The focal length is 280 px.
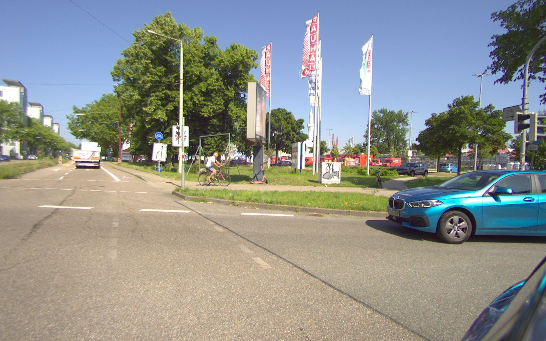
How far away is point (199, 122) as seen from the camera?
42.4m

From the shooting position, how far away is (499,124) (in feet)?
74.7

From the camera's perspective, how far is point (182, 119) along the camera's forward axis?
4331cm

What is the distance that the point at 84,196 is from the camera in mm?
10466

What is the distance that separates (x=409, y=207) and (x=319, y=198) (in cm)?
406

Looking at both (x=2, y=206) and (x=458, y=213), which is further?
(x=2, y=206)

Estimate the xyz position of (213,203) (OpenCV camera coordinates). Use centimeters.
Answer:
(-195, 121, 983)

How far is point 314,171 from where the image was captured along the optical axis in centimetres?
2102

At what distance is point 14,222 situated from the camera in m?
6.22

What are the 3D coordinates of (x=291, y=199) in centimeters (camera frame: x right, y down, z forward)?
(73, 102, 929)

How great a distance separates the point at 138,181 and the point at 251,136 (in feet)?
26.6

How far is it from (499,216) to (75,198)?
12.0 meters

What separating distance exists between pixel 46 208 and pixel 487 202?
35.4ft

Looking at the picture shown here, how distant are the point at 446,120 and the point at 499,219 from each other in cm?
2227

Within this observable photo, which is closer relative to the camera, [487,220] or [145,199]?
[487,220]

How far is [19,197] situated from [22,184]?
5988 mm

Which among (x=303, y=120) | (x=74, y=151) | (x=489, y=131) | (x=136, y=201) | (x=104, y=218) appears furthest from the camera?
(x=303, y=120)

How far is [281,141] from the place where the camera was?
3985cm

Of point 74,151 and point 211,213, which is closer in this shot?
point 211,213

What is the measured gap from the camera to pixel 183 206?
8.95 m

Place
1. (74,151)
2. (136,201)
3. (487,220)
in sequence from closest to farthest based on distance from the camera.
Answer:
(487,220), (136,201), (74,151)

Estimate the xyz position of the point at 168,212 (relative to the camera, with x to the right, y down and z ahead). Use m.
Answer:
(-2.77, 1.22, 7.78)

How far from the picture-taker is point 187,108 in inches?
1539
